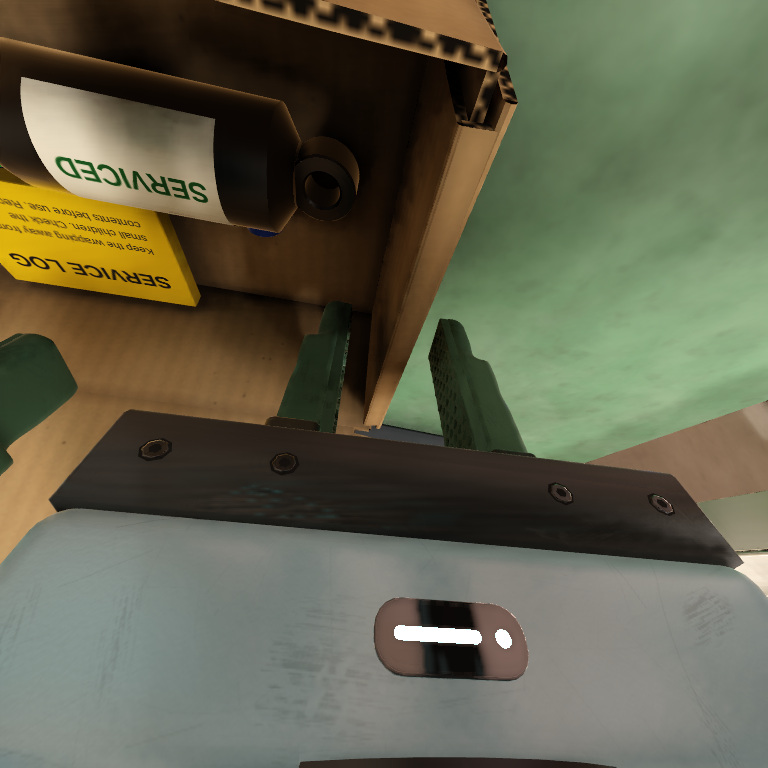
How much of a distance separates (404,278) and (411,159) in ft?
0.152

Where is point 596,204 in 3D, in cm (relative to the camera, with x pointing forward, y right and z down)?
(14.5, 8.8, -7.4)

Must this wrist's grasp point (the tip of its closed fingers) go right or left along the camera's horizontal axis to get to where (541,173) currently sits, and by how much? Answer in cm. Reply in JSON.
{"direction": "right", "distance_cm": 5.7}

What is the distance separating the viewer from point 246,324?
189mm

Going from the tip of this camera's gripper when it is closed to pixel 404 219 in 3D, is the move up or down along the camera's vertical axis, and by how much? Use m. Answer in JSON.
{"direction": "up", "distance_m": 0.028}

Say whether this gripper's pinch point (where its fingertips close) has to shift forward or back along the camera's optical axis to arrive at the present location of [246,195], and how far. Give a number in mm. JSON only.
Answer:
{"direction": "back", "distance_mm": 42}

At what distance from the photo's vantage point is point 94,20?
10.4 centimetres

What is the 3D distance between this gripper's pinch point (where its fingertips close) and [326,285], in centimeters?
5.9

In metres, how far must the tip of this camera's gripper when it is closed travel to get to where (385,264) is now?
0.030

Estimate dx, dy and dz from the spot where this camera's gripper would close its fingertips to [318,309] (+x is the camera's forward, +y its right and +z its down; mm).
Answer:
(50, -41, -20)

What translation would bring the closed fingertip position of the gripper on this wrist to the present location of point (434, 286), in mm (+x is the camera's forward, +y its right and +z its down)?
(-60, 10, -3)

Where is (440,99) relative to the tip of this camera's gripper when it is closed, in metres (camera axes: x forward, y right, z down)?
(-0.076, 0.009, -0.038)

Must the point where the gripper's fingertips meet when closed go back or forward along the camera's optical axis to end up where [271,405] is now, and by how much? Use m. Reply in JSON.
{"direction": "forward", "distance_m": 0.022}

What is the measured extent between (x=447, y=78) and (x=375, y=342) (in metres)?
0.095

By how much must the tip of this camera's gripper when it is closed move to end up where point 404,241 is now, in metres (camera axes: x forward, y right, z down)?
(-0.049, 0.002, -0.019)

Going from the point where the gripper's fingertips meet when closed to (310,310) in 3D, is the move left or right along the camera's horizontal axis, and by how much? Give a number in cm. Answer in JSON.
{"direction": "left", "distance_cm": 4.5}

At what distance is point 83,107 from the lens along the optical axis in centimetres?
9.6

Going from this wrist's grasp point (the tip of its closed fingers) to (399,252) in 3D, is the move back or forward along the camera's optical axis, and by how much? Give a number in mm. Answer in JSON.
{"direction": "back", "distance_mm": 40}

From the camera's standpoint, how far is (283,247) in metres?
0.169
